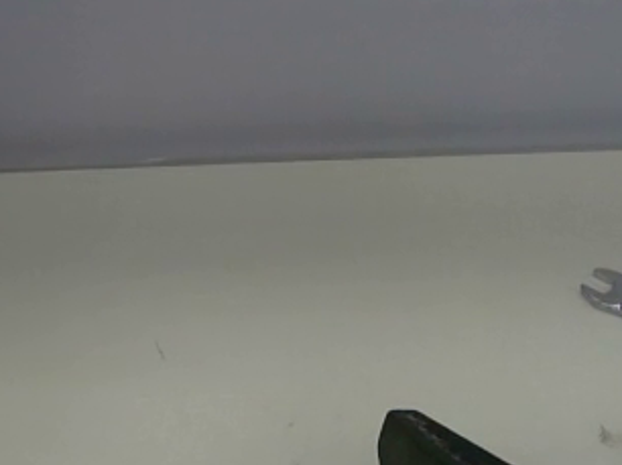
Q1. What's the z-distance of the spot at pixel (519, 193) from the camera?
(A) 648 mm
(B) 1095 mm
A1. A

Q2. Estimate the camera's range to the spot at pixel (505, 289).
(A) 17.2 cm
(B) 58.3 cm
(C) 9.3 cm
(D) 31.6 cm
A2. B

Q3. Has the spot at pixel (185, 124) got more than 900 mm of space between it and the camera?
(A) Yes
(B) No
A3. B

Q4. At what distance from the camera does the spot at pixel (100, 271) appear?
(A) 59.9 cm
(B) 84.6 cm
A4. A

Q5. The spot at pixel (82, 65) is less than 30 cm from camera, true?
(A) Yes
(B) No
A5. B

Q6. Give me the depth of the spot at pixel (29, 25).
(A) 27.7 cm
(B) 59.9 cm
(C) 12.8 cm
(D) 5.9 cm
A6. B

